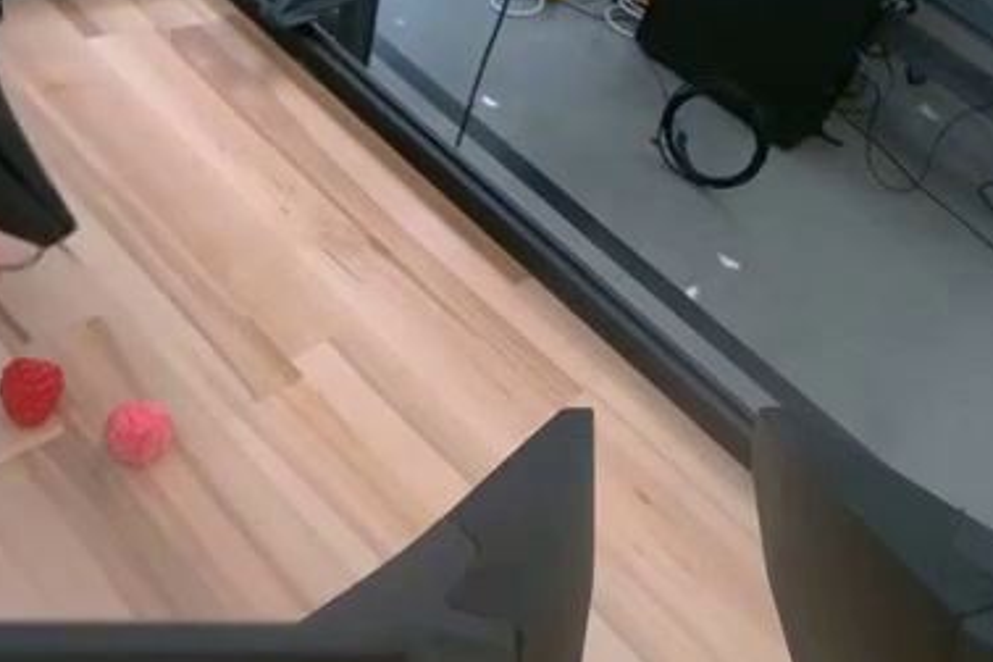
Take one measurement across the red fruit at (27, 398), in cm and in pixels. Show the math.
True span ≈ 2.8 cm
Endpoints: (20, 427), (37, 360)
Apparent span = √((37 − 20)² + (427 − 360)²) = 69 px
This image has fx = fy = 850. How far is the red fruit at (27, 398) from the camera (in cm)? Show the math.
Depth = focal length × true span / apparent span = 850 × 2.8 / 69 = 34.5 cm
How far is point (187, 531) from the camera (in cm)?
34.4
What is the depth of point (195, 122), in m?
0.507
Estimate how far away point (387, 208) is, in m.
0.516
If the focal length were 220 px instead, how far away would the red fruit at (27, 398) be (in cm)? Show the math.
Depth = focal length × true span / apparent span = 220 × 2.8 / 69 = 8.9 cm
